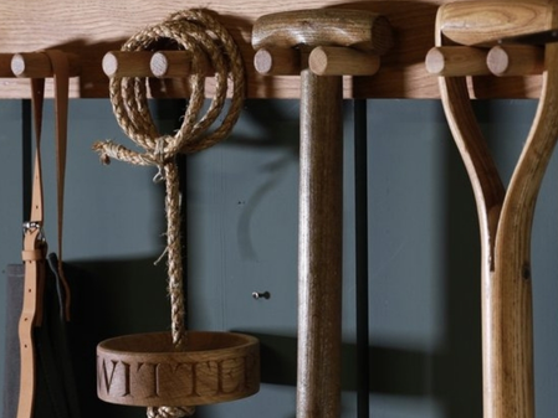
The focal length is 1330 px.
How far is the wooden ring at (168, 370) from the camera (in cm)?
115.6
